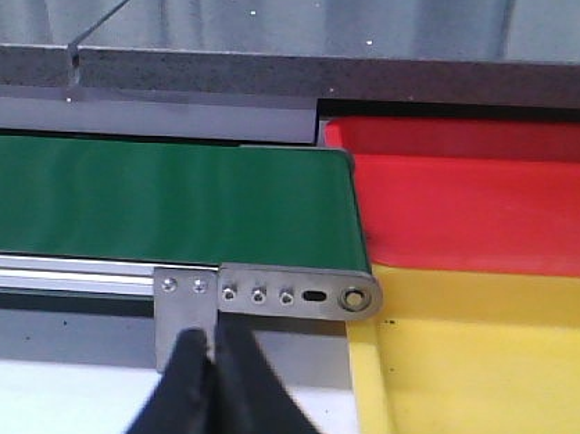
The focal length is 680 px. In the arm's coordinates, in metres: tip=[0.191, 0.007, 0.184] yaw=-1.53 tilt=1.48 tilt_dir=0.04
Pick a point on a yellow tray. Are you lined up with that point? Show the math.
Yellow tray: at (505, 386)
Going straight down, the gripper lands: below the image
Offset right in the image ≈ 0.146 m
Offset up in the image ≈ 0.191 m
Image right, in the arm's axes = (cos(yaw), sin(yaw)) = (cos(-1.53), sin(-1.53)) = (0.041, -0.999)
Image up, in the arm's axes = (-sin(yaw), cos(yaw)) = (0.999, 0.041)
Move = offset right × image right + offset up × image up = 0.146 × (0.041, -0.999) + 0.191 × (0.999, 0.041) = (0.197, -0.138) m
Goal = tip + move = (0.191, 0.007) + (0.197, -0.138) = (0.388, -0.131) m
Distance to move = √(0.197² + (-0.138)²) = 0.241 m
Lined up (within 0.02 m)? 0.241 ≥ 0.02, so no
